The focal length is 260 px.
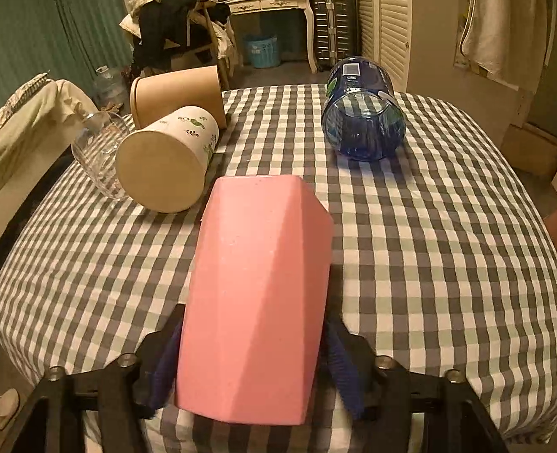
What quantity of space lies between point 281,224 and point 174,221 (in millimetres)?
120

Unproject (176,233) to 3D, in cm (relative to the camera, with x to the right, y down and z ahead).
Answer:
(-7.4, 0.4, 17.8)

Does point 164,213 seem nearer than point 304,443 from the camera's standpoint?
No

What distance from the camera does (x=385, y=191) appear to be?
18.6cm

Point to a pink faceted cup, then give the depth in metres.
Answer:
[256,293], 0.082 metres

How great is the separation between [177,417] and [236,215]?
10.5 centimetres

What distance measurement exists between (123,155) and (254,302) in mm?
148

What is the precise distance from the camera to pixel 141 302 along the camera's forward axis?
0.469 ft

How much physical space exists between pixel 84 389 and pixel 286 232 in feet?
0.296

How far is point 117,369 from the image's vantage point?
0.060 metres

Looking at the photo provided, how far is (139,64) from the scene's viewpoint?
1.316 m

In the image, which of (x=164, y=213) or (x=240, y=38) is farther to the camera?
(x=240, y=38)

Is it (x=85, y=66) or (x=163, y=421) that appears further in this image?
(x=85, y=66)

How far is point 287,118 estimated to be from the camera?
0.888ft

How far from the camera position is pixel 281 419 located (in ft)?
0.212

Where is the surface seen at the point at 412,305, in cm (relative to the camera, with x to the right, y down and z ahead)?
(7.6, 4.3, 12.8)

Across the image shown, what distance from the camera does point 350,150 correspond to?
20.6 cm

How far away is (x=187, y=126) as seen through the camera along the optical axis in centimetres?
17.2
